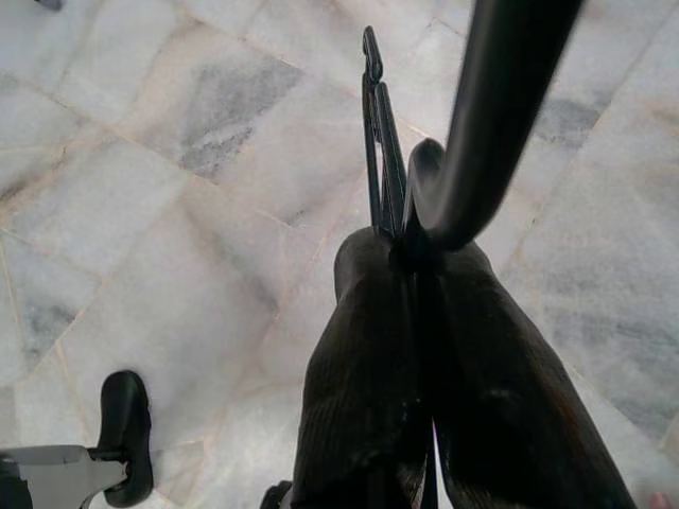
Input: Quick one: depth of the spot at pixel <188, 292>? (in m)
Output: 0.683 metres, roughly.
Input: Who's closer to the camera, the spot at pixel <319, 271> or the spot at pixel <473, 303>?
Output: The spot at pixel <473, 303> is nearer.
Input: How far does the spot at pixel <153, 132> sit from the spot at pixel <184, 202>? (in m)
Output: Best guess: 0.140 metres.
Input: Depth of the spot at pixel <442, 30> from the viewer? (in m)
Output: 0.732 metres, roughly.
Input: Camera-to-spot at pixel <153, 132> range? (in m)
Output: Looks like 0.733 metres.
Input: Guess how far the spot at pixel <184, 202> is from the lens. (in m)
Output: I'd estimate 0.709 metres.
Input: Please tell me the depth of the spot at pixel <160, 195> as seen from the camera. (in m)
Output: 0.713 metres or so.
